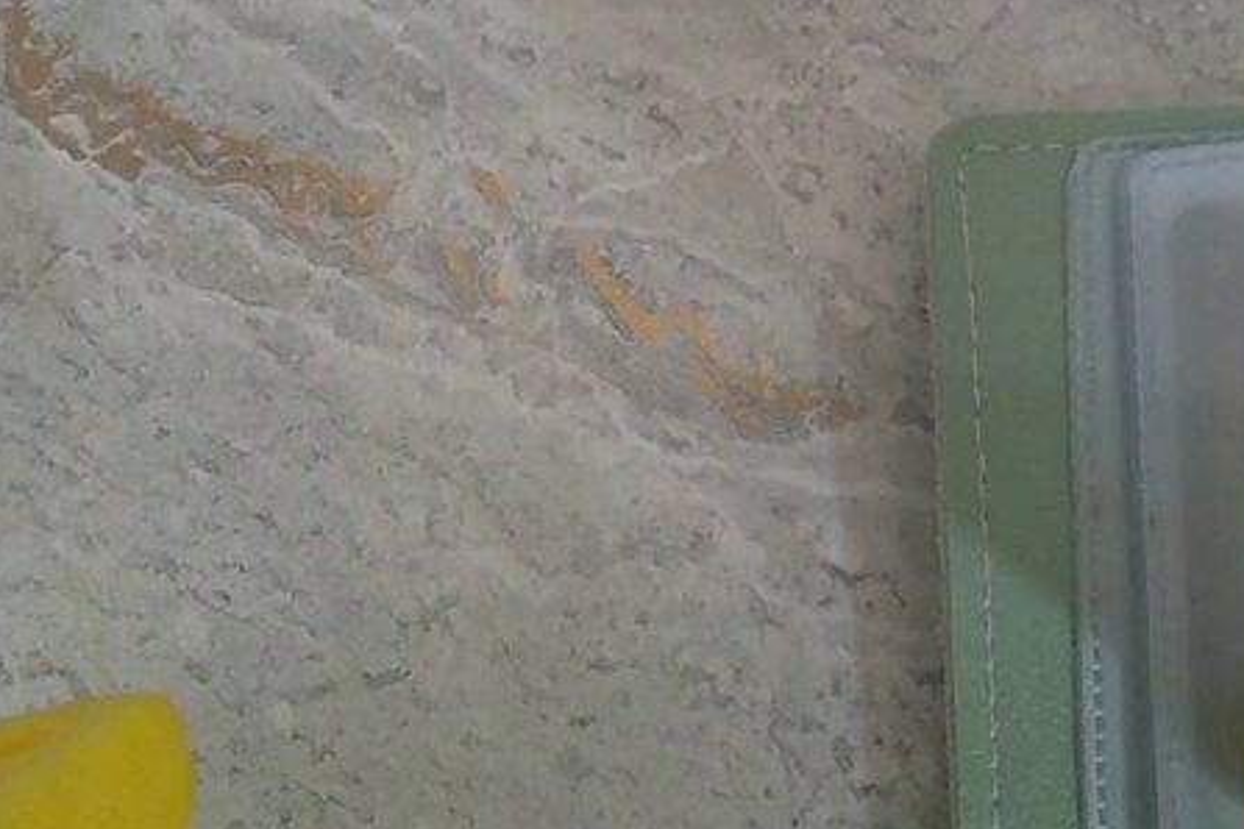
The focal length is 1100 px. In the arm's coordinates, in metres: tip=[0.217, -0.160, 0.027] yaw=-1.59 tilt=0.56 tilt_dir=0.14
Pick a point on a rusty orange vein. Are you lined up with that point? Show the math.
Rusty orange vein: pixel (148, 129)
Spot straight below the gripper: (746, 718)
Offset right in the picture ≈ -0.066 m
Offset up in the picture ≈ 0.063 m
Picture right, in the arm's axes = (cos(yaw), sin(yaw)) = (cos(-1.59), sin(-1.59)) = (-0.019, -1.000)
Picture up, in the arm's axes = (-sin(yaw), cos(yaw)) = (1.000, -0.019)
Move = offset right * picture right + offset up * picture up = -0.066 * (-0.019, -1.000) + 0.063 * (1.000, -0.019) = (0.064, 0.065) m
New position = tip + move = (0.217, -0.160) + (0.064, 0.065) = (0.281, -0.095) m
Length of the move = sqrt(0.064^2 + 0.065^2) = 0.091 m
Lined up (within 0.02 m)? 0.091 >= 0.02, so no
